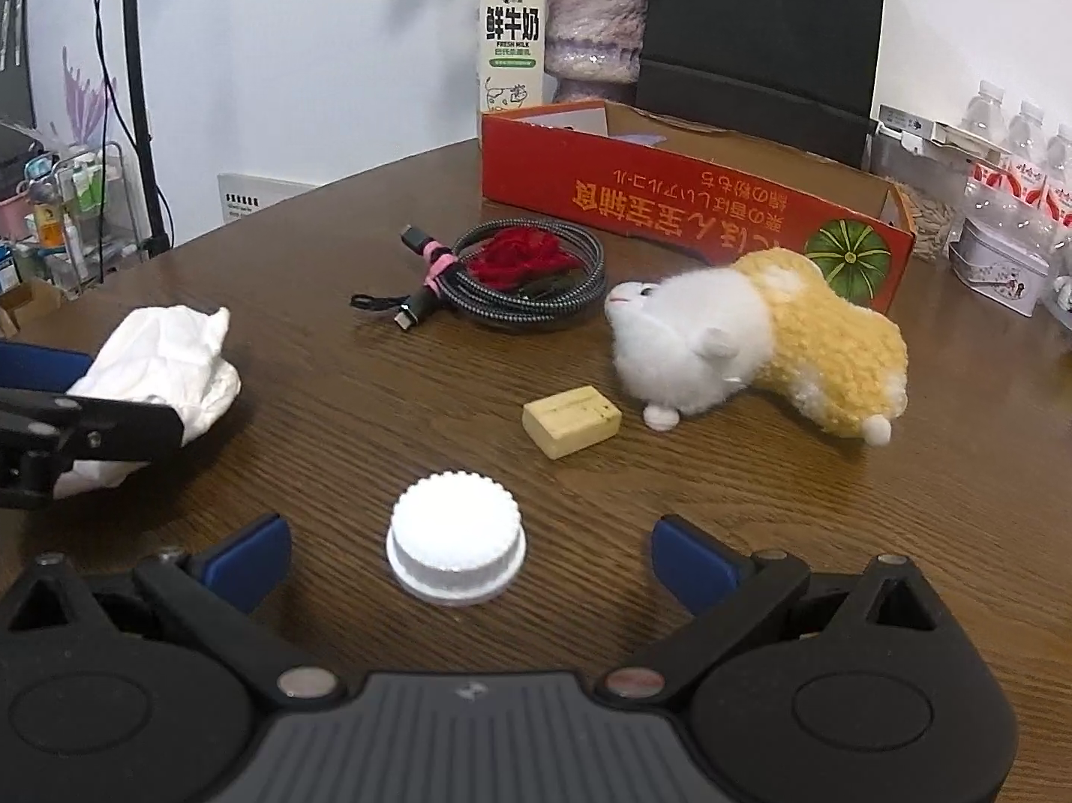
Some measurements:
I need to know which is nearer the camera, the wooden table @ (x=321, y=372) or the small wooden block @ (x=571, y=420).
The small wooden block.
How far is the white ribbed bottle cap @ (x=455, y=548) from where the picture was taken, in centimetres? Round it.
14 centimetres.
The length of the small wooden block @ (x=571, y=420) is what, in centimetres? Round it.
3 centimetres.
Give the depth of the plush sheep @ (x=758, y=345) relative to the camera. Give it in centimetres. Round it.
19 centimetres.
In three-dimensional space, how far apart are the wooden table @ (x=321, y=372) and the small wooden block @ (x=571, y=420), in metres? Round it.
0.11 metres.
